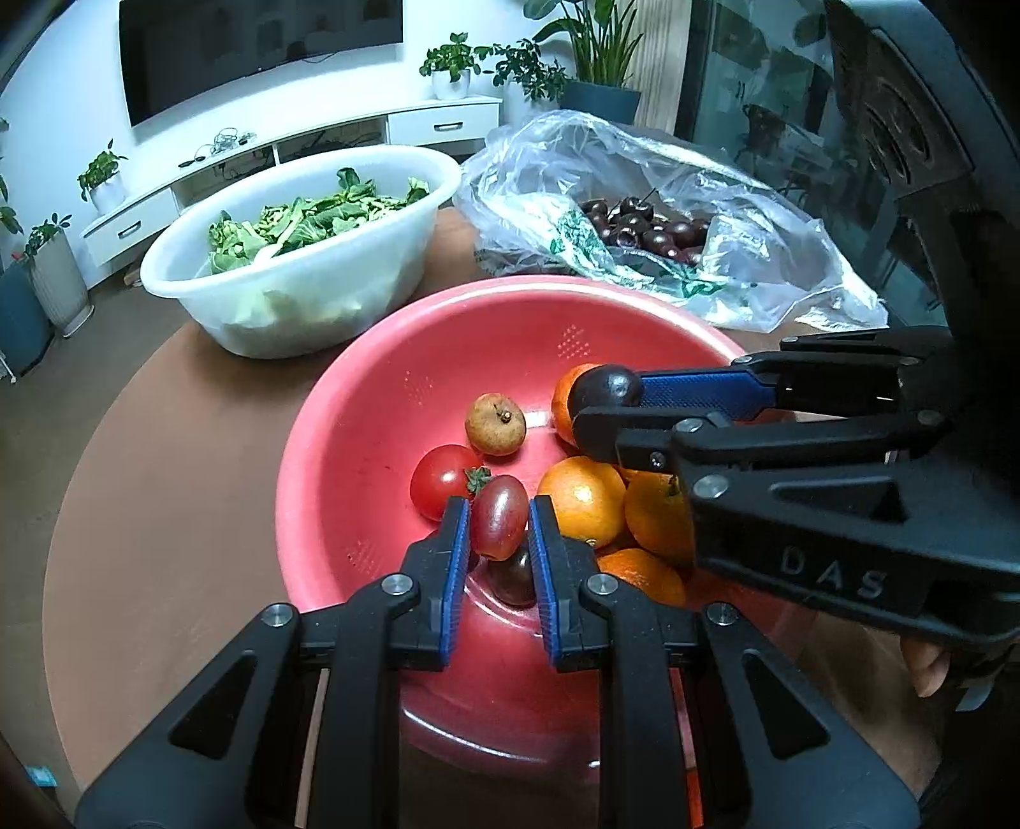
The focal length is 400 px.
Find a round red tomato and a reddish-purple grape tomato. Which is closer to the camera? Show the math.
Round red tomato: pixel (444, 482), depth ≈ 15.8 cm
Reddish-purple grape tomato: pixel (499, 518), depth ≈ 12.4 cm
Compare the depths: 12.4 < 15.8
Closer to the camera: reddish-purple grape tomato
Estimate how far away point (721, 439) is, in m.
0.084
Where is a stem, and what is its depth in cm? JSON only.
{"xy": [506, 416], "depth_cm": 18.2}
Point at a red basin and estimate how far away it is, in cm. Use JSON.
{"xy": [357, 409], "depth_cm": 15.2}
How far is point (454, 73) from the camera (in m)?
1.325
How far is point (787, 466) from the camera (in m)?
0.071
